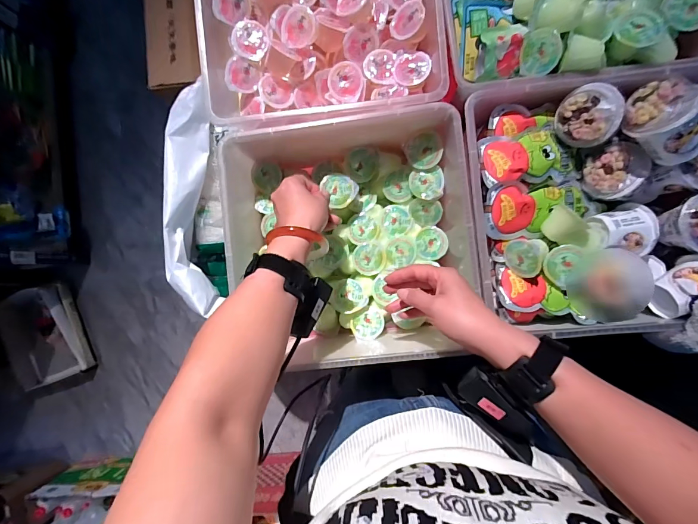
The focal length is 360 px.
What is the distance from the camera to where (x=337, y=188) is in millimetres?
504

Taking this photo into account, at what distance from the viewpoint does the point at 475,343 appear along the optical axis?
1.110ft

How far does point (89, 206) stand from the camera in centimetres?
137.2

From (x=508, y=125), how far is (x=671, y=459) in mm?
363

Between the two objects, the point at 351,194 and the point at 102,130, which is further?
the point at 102,130

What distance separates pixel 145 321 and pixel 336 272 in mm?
1090

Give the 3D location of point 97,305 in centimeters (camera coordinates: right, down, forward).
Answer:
(-94.0, 16.1, 135.1)

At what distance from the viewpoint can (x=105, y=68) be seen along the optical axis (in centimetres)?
138.1

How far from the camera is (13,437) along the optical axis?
1.360 meters

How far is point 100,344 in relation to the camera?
1332mm

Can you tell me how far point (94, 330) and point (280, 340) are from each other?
1340 millimetres

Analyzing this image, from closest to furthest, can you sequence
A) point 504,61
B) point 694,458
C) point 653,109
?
point 694,458
point 653,109
point 504,61

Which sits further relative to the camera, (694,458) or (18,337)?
(18,337)

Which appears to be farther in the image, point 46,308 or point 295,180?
point 46,308

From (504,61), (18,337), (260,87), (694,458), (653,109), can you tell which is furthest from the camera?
(18,337)

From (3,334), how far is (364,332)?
144.3 cm

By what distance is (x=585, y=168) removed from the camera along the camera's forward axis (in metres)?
0.440

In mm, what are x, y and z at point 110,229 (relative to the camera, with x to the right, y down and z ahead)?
(-883, -120, 1338)

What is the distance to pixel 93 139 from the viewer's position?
135.4cm

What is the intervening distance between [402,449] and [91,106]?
1.633 metres

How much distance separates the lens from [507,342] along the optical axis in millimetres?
323

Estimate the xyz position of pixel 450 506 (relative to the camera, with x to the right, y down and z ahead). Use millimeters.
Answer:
(63, 152, 225)

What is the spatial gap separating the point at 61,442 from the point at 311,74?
152.1 centimetres
